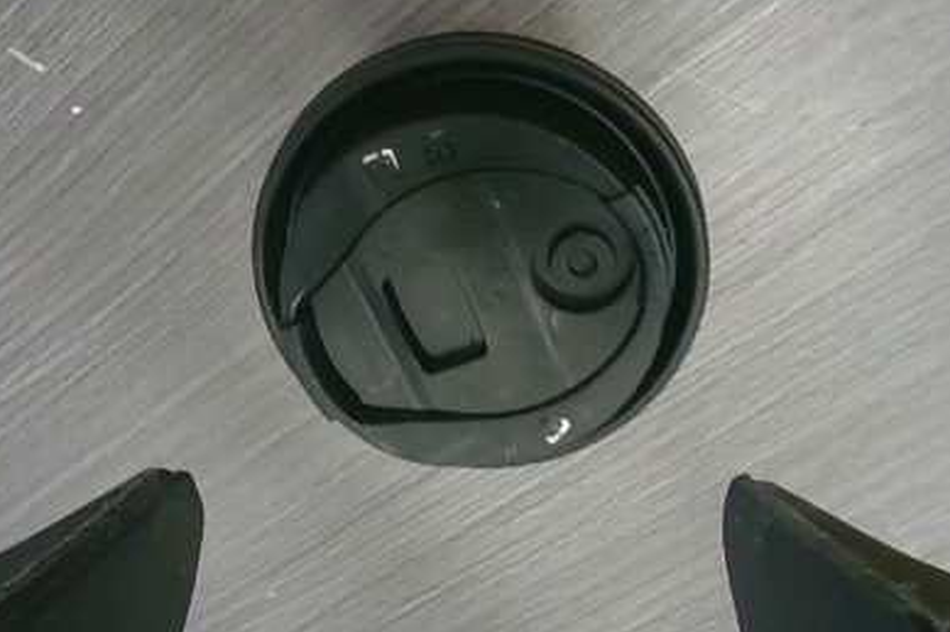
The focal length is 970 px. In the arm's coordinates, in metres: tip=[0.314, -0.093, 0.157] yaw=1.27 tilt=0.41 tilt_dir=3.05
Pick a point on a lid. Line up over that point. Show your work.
Lid: pixel (483, 243)
Spot straight below the gripper: (480, 372)
Offset right in the image ≈ 0.000 m
Offset up in the image ≈ 0.026 m
Image right, in the arm's axes = (cos(yaw), sin(yaw)) = (cos(1.27), sin(1.27)) = (0.296, 0.955)
Image up, in the arm's axes = (-sin(yaw), cos(yaw)) = (-0.955, 0.296)
Move = offset right * image right + offset up * image up = 0.000 * (0.296, 0.955) + 0.026 * (-0.955, 0.296) = (-0.025, 0.008) m
Target = tip + move = (0.314, -0.093) + (-0.025, 0.008) = (0.289, -0.085) m
Distance to move = sqrt((-0.025)^2 + 0.008^2) = 0.026 m
Lined up already (within 0.02 m)? 0.026 >= 0.02, so no
